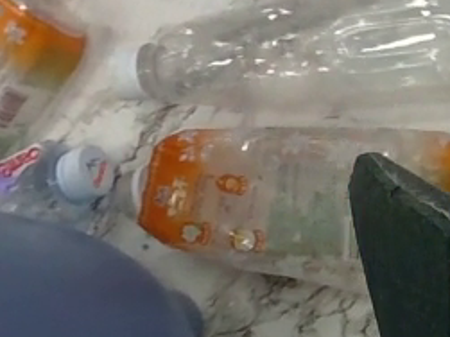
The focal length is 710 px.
- Sweeping the small white-capped bottle located at [250, 198] farther from the cap located at [83, 171]: fingers go on which side of the small white-capped bottle located at [250, 198], left or right, in the camera view?
- Left.
- If a plate must go to the left of both the cap located at [83, 171] and the small white-capped bottle located at [250, 198] in the image, which one must it go beside, the small white-capped bottle located at [250, 198] or the cap located at [83, 171]?
- The cap.
